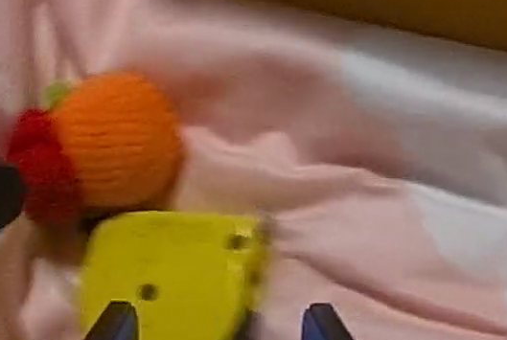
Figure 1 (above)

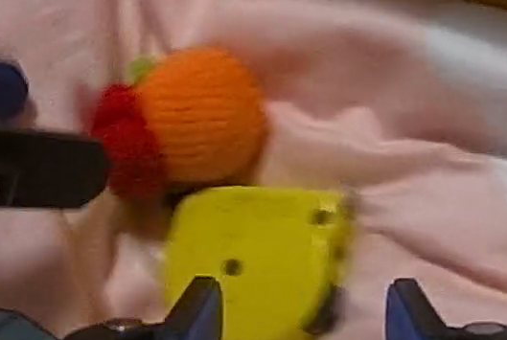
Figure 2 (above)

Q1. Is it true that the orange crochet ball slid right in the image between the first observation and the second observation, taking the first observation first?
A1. yes

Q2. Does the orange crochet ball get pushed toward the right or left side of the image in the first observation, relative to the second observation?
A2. left

